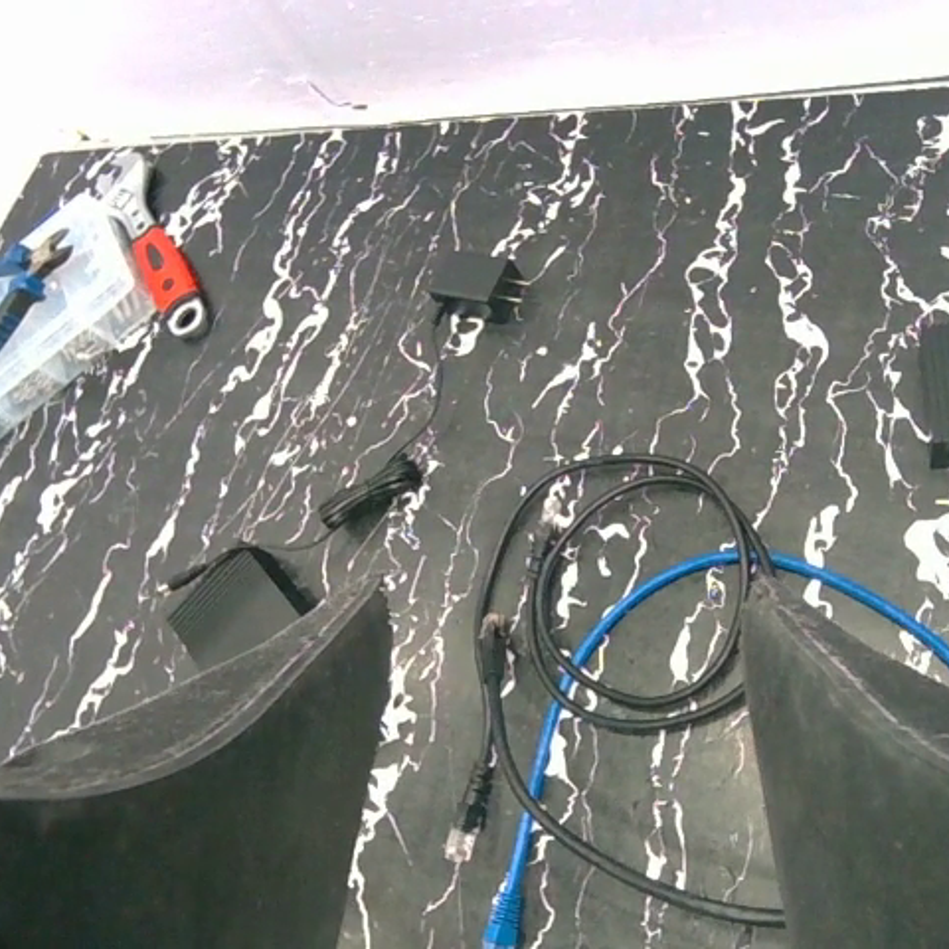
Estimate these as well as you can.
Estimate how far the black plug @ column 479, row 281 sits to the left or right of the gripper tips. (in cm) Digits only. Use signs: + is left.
4.9

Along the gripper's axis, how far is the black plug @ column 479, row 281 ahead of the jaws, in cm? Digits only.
36.4

